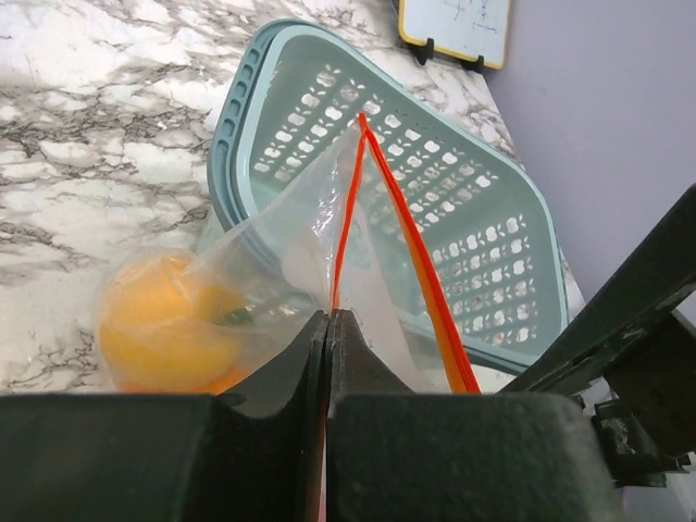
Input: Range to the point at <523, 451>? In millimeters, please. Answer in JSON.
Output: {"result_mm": 30}
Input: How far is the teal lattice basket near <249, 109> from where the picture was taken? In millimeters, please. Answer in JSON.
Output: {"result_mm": 224}
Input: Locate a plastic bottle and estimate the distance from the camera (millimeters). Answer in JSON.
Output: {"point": null, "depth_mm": null}
